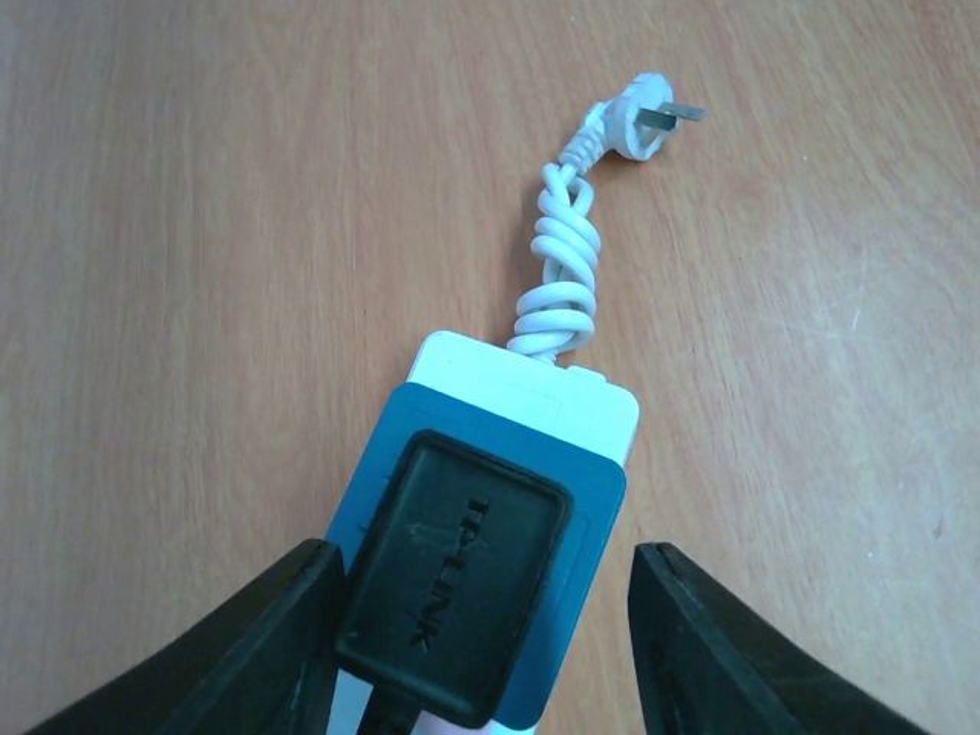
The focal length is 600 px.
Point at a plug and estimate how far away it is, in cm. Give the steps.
Location: (631, 123)
Opposite edges: (576, 167), (672, 92)
Span in pixels = √((672 - 576)² + (167 - 92)²) = 122 px
Physical span ≈ 5.0 cm
Distance = focal length · physical span / span in pixels = 600 · 5.0 / 122 = 24.6 cm
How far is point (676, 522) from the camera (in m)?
0.209
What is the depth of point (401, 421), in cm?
13.9
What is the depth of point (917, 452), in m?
0.204
